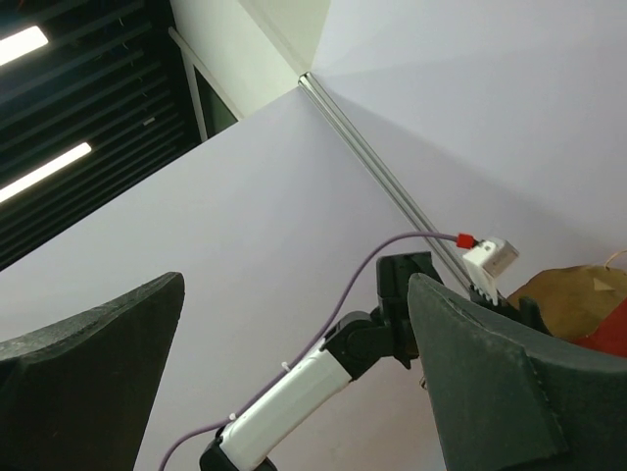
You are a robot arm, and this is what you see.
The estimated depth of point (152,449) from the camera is 78 centimeters.
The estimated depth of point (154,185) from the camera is 89 centimeters.
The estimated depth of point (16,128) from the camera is 203 centimeters.
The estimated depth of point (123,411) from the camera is 10 centimeters.
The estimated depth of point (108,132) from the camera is 252 centimeters.
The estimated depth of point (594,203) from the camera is 57 centimeters.
